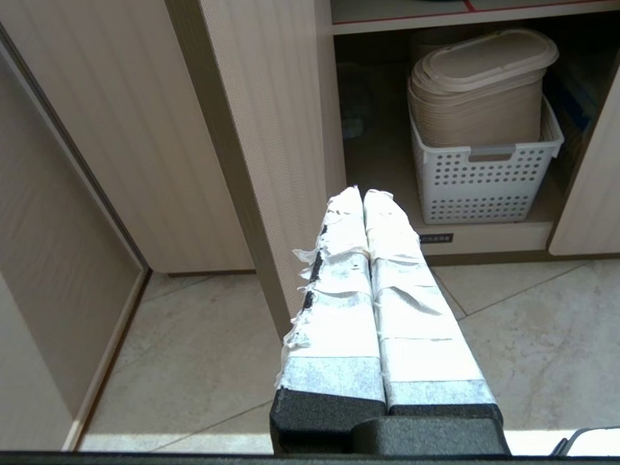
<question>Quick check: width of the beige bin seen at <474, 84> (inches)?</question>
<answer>About 8.7 inches.</answer>
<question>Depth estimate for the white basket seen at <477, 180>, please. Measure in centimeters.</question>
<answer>Close to 81.5 centimeters.</answer>
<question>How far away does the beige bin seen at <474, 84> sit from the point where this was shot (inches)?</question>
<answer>About 27.4 inches from the camera.</answer>
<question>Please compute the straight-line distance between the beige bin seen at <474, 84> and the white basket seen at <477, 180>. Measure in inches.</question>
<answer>About 7.5 inches apart.</answer>
